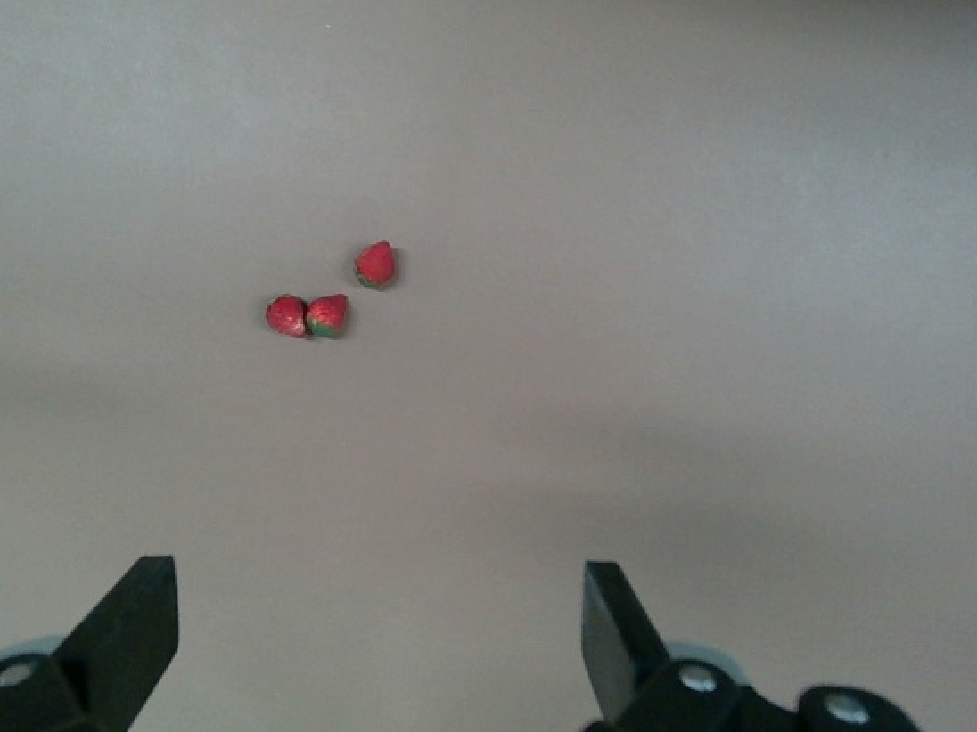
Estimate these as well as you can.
Moving straight along its axis, the tool tip reaches the level of the red strawberry @ x=375, y=268 after forty centimetres.
Laterally, the red strawberry @ x=375, y=268 lies away from the gripper tips by three centimetres to the left.
